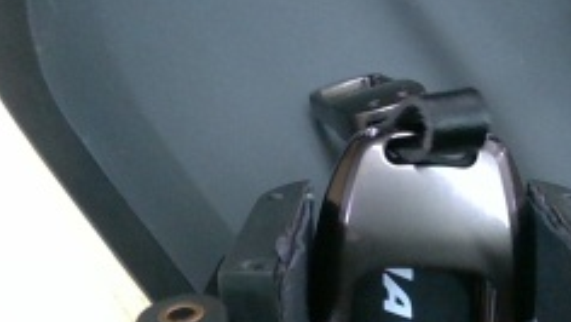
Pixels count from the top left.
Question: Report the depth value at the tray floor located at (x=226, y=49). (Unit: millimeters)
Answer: 156

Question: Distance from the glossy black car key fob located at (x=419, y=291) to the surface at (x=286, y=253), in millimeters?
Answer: 22

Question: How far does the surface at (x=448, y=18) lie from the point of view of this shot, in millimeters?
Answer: 150

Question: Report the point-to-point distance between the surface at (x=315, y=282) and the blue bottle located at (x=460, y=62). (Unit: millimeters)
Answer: not in view

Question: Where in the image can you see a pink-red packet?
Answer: not in the image

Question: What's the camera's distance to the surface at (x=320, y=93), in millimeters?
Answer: 148

